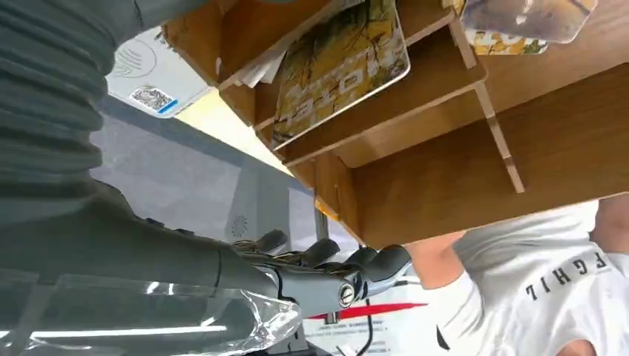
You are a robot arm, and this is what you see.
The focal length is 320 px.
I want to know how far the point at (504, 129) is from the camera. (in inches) 6.9
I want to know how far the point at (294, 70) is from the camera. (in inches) 5.2
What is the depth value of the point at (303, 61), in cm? 13.2
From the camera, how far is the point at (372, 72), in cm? 10.0
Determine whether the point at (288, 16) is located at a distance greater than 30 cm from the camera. No.
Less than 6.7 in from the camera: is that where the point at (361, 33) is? Yes.
